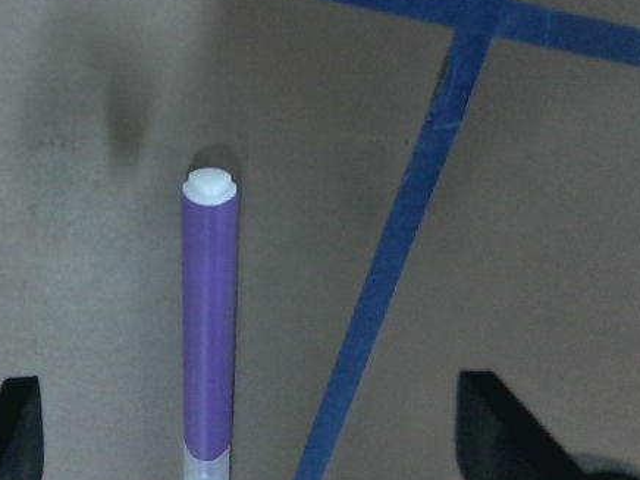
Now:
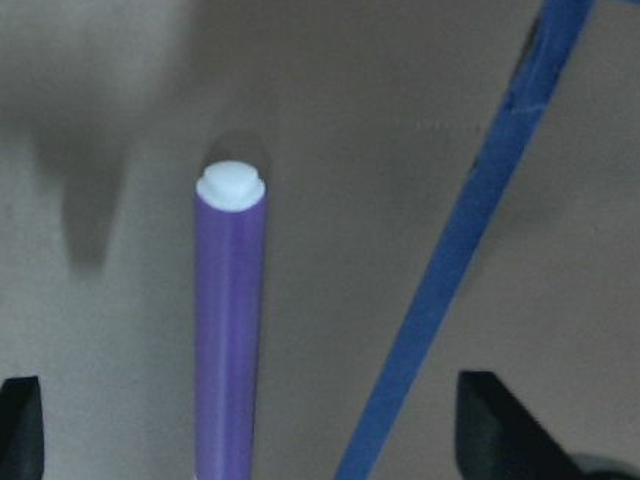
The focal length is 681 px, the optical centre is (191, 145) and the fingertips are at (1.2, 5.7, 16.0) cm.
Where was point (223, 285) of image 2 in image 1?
[204, 268]
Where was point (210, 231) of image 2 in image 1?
[193, 223]
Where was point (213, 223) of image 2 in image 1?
[195, 217]
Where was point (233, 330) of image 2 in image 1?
[213, 308]
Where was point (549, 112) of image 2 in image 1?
[463, 128]
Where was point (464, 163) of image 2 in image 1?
[398, 170]
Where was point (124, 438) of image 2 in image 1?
[124, 409]
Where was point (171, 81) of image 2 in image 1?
[163, 104]
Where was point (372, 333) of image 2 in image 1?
[331, 315]
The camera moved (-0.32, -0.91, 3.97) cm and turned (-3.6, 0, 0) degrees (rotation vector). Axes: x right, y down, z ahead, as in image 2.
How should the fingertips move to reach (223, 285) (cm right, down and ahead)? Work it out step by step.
In image 1: (204, 268)
Lens distortion: small
Corrected for the turn = (204, 268) rotated by (3.6, 0, 0) degrees = (204, 224)
Parallax in y = 224 - 285 = -61 px
Pixels from centre = 224 - 145 = 79 px
Depth = (focal length * move down - pixels from centre * move ahead) / parallax = (681 * (-0.91) - 79 * 3.97) / (-61) = (-619.71 - 313.63) / (-61) = -933.34 / (-61) = 15.3 cm
Right of the camera = (x - centre x) * depth / focal length = (223 - 191) * 15.3 / 681 = 0.7 cm
Down from the camera = (y - centre y) * depth / focal length = (285 - 145) * 15.3 / 681 = 3.1 cm
From the fingertips = (right, down, depth) - fingertips = (0.7, 3.1, 15.3) - (1.2, 5.7, 16.0) = (-0.5, -2.6, -0.7) cm
If I closed now, would that point be between the fingertips? no
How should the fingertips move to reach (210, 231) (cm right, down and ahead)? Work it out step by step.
In image 1: (193, 223)
Lens distortion: small
Corrected for the turn = (193, 223) rotated by (3.6, 0, 0) degrees = (193, 180)
Parallax in y = 180 - 231 = -51 px
Pixels from centre = 180 - 145 = 35 px
Depth = (focal length * move down - pixels from centre * move ahead) / parallax = (681 * (-0.91) - 35 * 3.97) / (-51) = (-619.71 - 138.95) / (-51) = -758.66 / (-51) = 14.9 cm
Right of the camera = (x - centre x) * depth / focal length = (210 - 191) * 14.9 / 681 = 0.4 cm
Down from the camera = (y - centre y) * depth / focal length = (231 - 145) * 14.9 / 681 = 1.9 cm
From the fingertips = (right, down, depth) - fingertips = (0.4, 1.9, 14.9) - (1.2, 5.7, 16.0) = (-0.8, -3.8, -1.1) cm
If I closed now, would that point be between the fingertips? no
